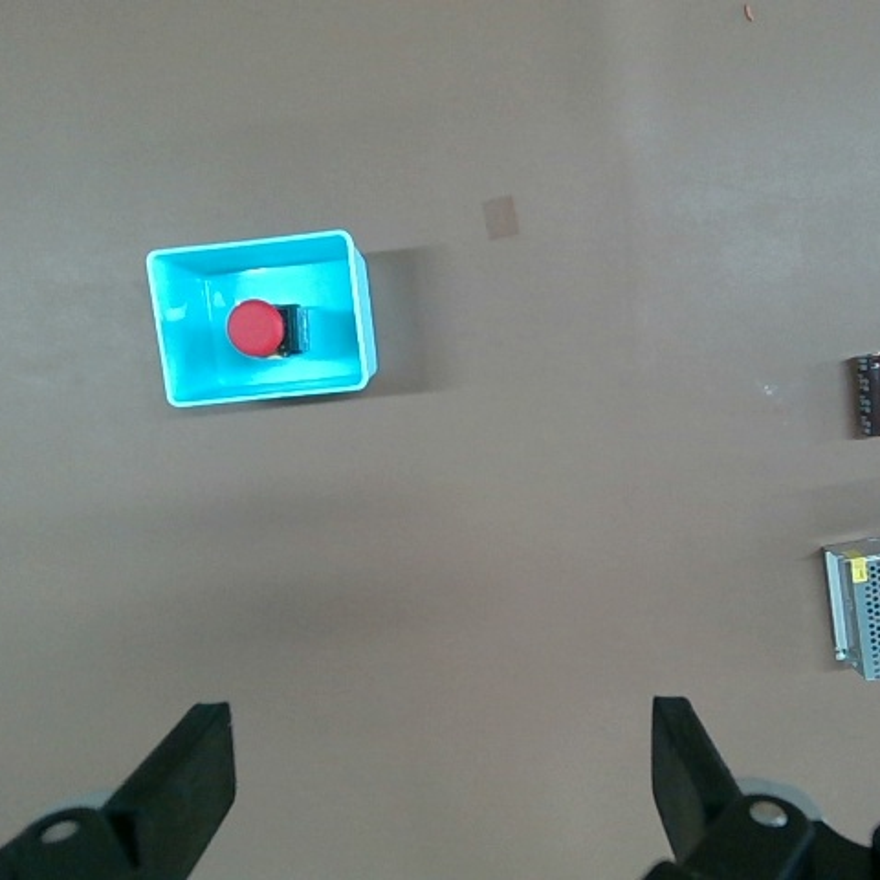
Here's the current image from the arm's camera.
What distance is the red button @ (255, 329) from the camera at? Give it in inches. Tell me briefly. About 18.8 inches.
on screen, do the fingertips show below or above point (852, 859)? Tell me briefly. The fingertips appear above point (852, 859) in the photo.
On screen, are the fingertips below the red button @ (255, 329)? Yes.
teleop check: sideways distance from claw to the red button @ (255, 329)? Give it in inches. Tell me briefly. Probably 5.9 inches left.
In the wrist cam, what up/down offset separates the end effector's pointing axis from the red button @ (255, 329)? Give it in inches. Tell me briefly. Just 4.5 inches up.
